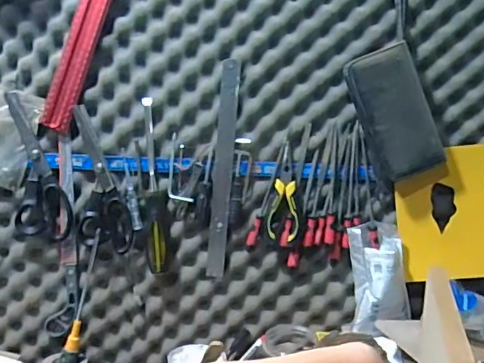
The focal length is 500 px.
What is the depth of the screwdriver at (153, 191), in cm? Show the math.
Opposite edges: (151, 97), (158, 273)
True size across the view ≈ 26.1 cm
Size in pixels = √((158 - 151)² + (273 - 97)²) = 176 px
Distance = focal length × true size / size in pixels = 500 × 26.1 / 176 = 74.1 cm
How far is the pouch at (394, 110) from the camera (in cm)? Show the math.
Opposite edges: (372, 52), (416, 173)
True size across the view ≈ 18.5 cm
Size in pixels = √((416 - 372)² + (173 - 52)²) = 129 px
Distance = focal length × true size / size in pixels = 500 × 18.5 / 129 = 71.7 cm
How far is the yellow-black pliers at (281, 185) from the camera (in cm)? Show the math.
Opposite edges: (287, 140), (287, 243)
True size across the view ≈ 15.4 cm
Size in pixels = 243 - 140 = 103 px
Distance = focal length × true size / size in pixels = 500 × 15.4 / 103 = 74.8 cm
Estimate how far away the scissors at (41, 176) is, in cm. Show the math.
Opposite edges: (16, 92), (29, 235)
True size across the view ≈ 21.2 cm
Size in pixels = √((29 - 16)² + (235 - 92)²) = 144 px
Distance = focal length × true size / size in pixels = 500 × 21.2 / 144 = 73.6 cm
